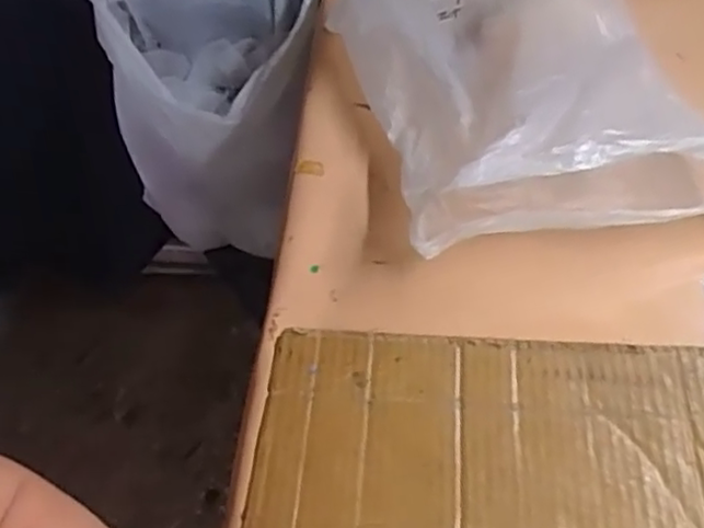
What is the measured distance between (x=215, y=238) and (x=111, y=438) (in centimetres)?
52.8

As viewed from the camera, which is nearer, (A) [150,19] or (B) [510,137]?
(B) [510,137]

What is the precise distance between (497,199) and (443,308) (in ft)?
0.324

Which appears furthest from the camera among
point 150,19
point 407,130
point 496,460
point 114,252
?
point 114,252

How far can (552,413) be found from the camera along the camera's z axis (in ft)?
1.581

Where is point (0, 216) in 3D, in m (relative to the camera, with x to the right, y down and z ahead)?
(-0.612, -0.083, 1.261)

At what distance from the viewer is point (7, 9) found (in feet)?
3.027

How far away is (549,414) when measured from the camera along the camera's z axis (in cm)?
48.2

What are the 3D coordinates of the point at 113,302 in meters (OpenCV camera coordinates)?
(-0.470, 0.077, 1.424)

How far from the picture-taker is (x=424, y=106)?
23.40 inches

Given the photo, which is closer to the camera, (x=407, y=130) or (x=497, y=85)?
(x=497, y=85)

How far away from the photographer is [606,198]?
1.942ft

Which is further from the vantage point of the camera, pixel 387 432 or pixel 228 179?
pixel 228 179

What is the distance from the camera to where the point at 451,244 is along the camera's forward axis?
0.552 metres

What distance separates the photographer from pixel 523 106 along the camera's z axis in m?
0.515

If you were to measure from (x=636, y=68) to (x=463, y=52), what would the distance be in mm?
144

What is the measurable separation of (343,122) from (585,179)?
0.218 meters

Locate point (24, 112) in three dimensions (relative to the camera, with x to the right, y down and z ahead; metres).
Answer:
(-0.477, -0.221, 1.059)

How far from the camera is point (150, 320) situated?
144.3 cm

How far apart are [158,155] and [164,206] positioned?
104 millimetres

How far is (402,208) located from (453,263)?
63 mm

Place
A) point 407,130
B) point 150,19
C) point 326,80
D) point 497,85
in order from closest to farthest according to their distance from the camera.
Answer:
point 497,85 < point 407,130 < point 326,80 < point 150,19

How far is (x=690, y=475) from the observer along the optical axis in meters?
0.450
